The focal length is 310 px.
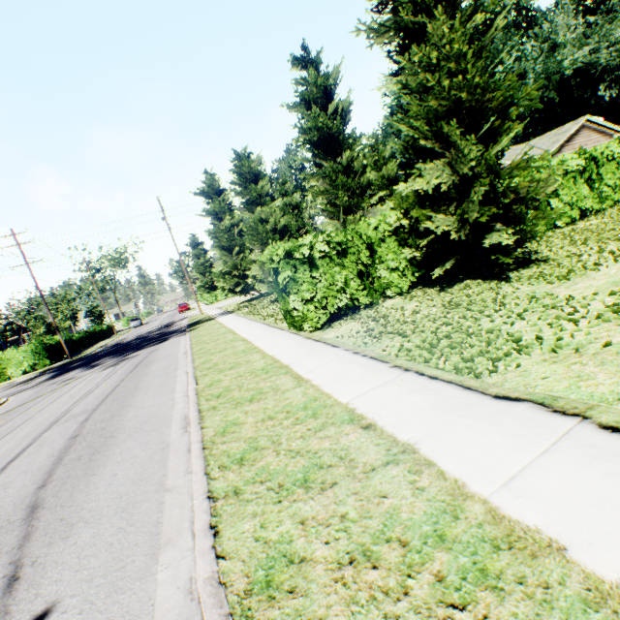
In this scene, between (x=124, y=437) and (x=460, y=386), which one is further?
(x=124, y=437)

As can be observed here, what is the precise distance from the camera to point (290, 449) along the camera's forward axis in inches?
143

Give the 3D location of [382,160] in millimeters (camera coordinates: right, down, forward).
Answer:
(5566, -11542, 23906)

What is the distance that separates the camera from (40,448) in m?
6.88

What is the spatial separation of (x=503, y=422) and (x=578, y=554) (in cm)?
129

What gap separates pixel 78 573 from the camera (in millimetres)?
2957

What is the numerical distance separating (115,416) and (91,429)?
1.77 feet

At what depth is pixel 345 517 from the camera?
8.15 ft

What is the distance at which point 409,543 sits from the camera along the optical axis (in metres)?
2.12

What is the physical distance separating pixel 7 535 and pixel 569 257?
41.5 ft

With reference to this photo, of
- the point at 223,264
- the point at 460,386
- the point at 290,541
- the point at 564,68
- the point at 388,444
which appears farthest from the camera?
the point at 564,68

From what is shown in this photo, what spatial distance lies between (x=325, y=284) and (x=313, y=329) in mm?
1525

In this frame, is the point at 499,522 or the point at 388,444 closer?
the point at 499,522

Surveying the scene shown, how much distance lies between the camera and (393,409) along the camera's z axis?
3.79 m

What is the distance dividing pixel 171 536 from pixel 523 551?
3.00m

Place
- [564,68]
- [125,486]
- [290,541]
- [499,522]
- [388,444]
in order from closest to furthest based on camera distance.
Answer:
[499,522], [290,541], [388,444], [125,486], [564,68]

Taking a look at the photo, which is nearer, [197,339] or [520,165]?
[520,165]

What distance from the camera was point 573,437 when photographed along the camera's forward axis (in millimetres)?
2549

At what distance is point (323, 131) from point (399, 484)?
16.4m

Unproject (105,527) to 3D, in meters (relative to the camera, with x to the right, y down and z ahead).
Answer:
(-2.31, 2.45, 3.50)

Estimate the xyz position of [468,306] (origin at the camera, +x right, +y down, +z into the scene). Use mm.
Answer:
(3571, -76, 6988)

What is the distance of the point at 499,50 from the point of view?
49312mm

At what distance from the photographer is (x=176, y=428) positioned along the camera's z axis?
5.59 metres
